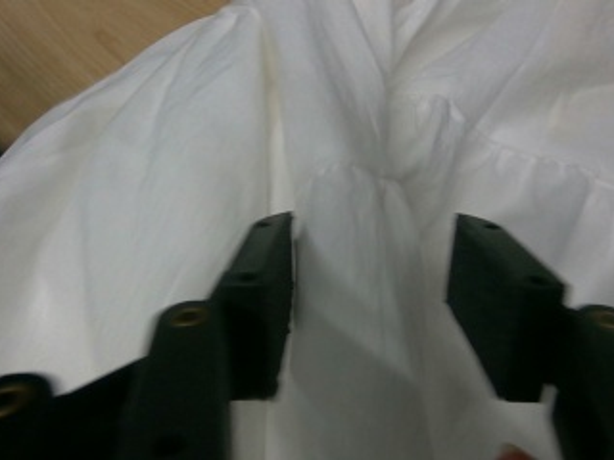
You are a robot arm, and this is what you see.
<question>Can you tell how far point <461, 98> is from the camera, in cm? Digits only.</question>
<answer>19.7</answer>
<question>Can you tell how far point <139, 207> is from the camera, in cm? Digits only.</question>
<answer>17.8</answer>
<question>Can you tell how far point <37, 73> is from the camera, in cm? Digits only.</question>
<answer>22.6</answer>
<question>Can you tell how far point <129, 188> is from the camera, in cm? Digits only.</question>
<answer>18.2</answer>
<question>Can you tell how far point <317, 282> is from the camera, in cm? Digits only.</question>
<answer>12.9</answer>
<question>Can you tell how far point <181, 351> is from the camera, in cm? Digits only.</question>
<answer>6.3</answer>
